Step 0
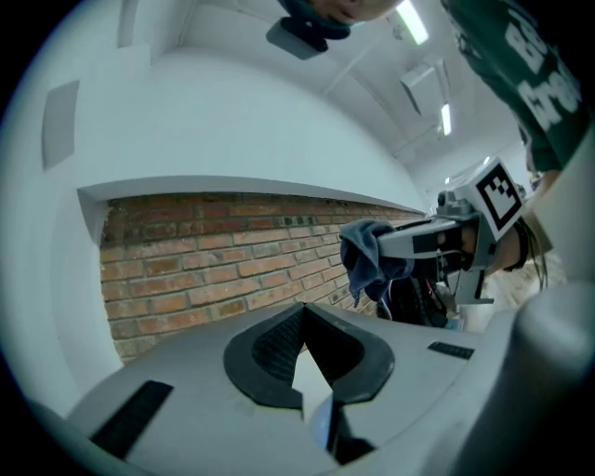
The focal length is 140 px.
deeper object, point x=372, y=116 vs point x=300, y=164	Point x=372, y=116.
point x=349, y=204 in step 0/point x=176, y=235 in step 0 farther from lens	Point x=349, y=204 in step 0.
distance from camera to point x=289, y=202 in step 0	60 cm.
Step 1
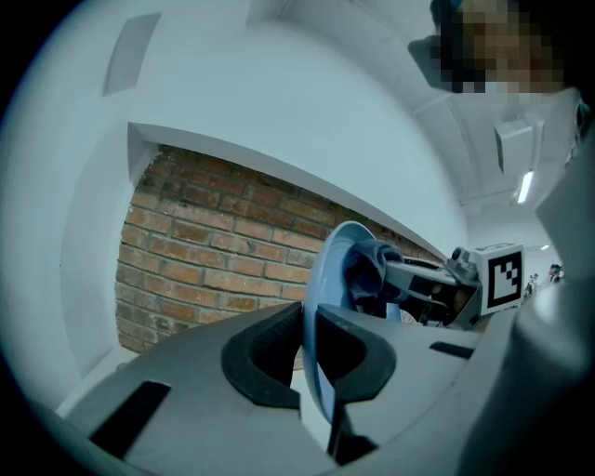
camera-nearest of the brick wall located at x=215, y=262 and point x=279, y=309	Point x=279, y=309.
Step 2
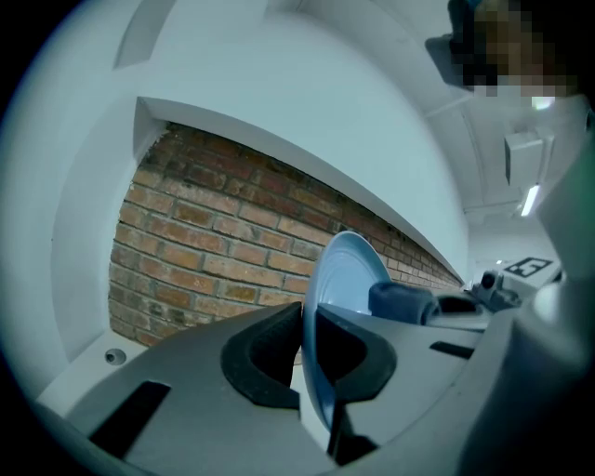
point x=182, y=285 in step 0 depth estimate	30 cm.
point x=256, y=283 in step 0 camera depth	42 cm.
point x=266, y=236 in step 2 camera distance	41 cm.
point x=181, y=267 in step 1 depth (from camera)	33 cm.
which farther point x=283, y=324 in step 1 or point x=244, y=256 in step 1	Point x=244, y=256 in step 1.
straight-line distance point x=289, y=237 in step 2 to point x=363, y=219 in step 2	36 cm.
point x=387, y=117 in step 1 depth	58 cm.
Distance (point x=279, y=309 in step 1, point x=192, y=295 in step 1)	40 cm.
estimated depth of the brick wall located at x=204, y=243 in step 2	34 cm.
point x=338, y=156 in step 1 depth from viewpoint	39 cm.
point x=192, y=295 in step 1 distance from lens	33 cm.
